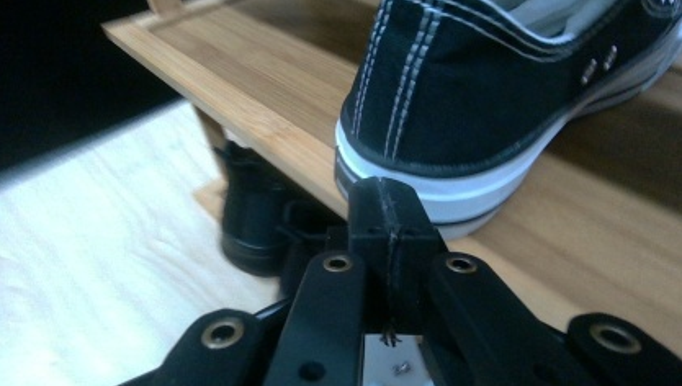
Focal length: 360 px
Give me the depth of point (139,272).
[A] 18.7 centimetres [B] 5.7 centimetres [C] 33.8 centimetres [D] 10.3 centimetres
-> C
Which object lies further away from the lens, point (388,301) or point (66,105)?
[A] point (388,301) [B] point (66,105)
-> B
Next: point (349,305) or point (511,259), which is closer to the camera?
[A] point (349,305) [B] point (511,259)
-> A
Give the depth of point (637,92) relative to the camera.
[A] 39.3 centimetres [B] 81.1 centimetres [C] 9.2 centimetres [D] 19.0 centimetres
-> D
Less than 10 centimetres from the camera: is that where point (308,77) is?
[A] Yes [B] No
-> B
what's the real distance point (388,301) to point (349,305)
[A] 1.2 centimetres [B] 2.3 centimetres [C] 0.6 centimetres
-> B
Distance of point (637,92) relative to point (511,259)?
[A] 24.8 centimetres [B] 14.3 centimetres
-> B
